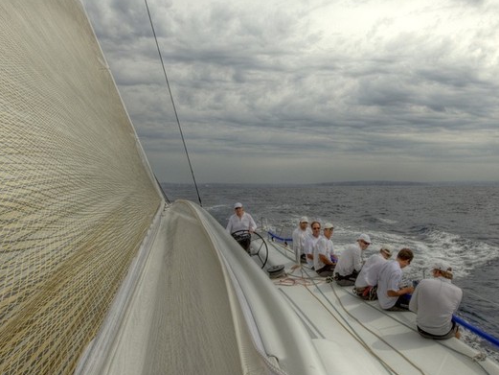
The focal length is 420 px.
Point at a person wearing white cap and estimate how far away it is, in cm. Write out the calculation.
Pixel: (436, 303)
Edge pixels: (433, 338), (441, 261)
Size in pixels = sqrt((441 - 433)**2 + (338 - 261)**2) = 77 px
True size ~ 84.0 cm
Depth = focal length * true size / size in pixels = 420 * 84.0 / 77 = 458.2 cm
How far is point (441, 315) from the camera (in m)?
4.596
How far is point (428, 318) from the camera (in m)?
4.671
